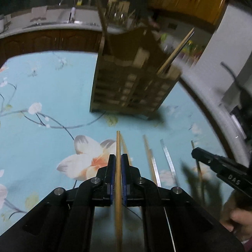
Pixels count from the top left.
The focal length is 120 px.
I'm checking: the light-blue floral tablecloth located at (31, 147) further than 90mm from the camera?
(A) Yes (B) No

(A) Yes

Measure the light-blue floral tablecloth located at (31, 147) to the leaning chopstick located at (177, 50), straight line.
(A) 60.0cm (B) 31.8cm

(B) 31.8cm

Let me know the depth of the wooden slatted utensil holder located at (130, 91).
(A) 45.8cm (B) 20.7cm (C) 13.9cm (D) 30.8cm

(B) 20.7cm

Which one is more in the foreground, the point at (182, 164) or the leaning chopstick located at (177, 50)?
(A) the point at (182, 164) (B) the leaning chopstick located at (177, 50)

(B) the leaning chopstick located at (177, 50)

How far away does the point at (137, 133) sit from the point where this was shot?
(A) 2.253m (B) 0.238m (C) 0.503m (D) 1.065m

(B) 0.238m

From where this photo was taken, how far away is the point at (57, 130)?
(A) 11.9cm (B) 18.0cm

(B) 18.0cm

